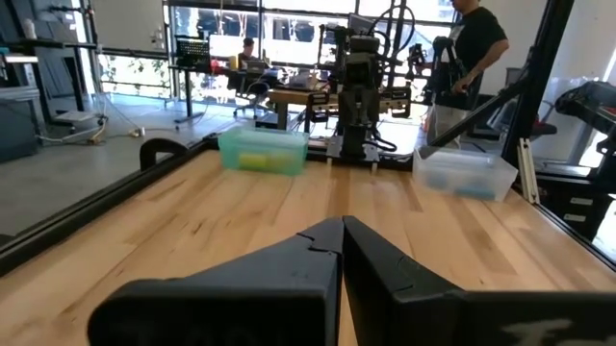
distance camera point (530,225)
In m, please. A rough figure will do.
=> 0.53
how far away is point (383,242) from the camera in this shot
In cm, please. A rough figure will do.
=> 8
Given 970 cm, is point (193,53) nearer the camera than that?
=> Yes
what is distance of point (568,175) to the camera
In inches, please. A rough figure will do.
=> 29
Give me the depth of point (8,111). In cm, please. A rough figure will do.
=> 262
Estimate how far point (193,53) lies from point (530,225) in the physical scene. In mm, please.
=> 4374
